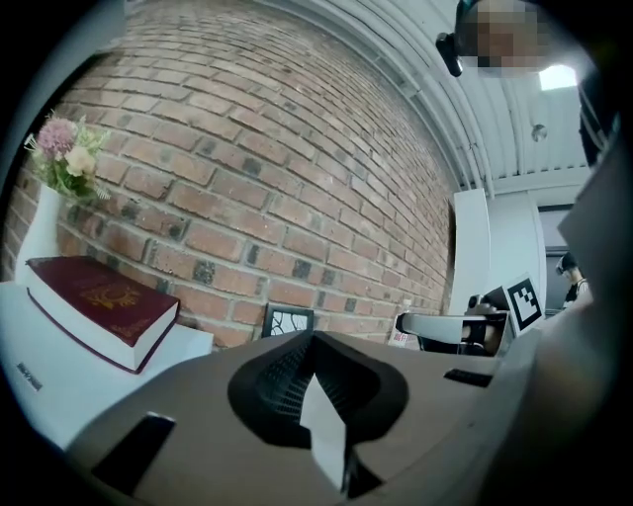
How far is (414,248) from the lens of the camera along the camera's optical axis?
2.038ft

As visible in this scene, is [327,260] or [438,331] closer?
[438,331]

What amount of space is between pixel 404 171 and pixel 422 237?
0.34 metres

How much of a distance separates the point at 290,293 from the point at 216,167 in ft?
1.02

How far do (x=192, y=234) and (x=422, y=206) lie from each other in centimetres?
95.3

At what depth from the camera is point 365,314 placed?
0.45 meters

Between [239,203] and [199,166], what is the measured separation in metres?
0.12

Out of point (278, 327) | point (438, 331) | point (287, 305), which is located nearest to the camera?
point (438, 331)

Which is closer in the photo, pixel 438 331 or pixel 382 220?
pixel 438 331

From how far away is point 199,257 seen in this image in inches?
9.28

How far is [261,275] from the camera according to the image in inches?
11.62

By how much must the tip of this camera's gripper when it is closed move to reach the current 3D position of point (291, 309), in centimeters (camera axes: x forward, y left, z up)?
(20.4, 6.4, -7.4)

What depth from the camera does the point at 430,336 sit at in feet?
0.43

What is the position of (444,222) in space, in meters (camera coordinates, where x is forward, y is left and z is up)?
(0.912, -0.959, 0.221)

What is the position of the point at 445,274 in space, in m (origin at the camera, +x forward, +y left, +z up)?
(0.913, -0.965, -0.167)

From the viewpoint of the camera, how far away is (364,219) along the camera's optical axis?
447 mm

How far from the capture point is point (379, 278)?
481 mm

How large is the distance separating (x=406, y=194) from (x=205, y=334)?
830 millimetres

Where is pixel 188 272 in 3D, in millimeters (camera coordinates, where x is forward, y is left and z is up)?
(224, 237, -37)

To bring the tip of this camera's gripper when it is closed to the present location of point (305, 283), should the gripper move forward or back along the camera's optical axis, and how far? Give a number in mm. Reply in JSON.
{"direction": "forward", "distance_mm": 235}

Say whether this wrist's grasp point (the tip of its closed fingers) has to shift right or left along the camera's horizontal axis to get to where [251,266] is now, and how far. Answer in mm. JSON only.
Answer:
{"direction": "left", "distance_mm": 139}

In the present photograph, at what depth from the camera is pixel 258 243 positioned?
293mm

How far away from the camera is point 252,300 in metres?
0.28

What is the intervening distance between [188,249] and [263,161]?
0.788 ft

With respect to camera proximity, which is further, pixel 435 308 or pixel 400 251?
pixel 435 308

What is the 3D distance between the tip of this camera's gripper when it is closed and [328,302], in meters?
0.28

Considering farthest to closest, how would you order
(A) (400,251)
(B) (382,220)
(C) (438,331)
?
1. (A) (400,251)
2. (B) (382,220)
3. (C) (438,331)
